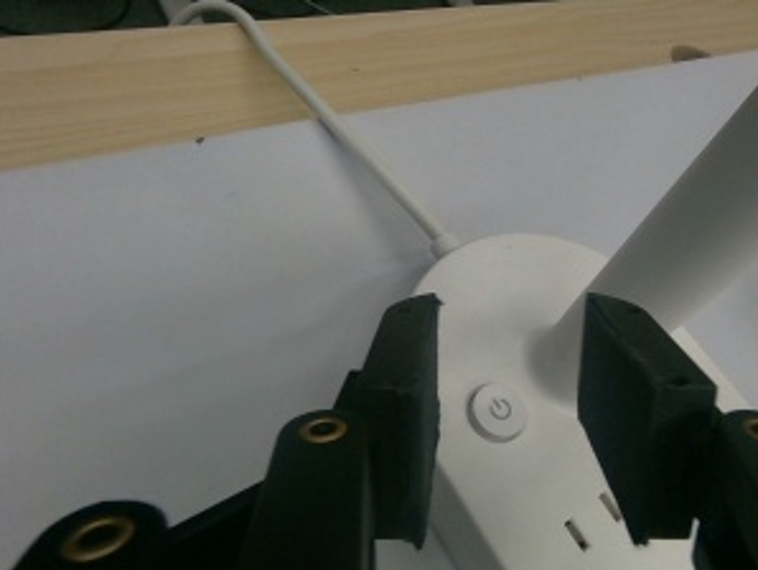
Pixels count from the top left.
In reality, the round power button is 1.6 cm wide.
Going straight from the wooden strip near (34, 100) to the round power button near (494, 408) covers 22.3 cm.
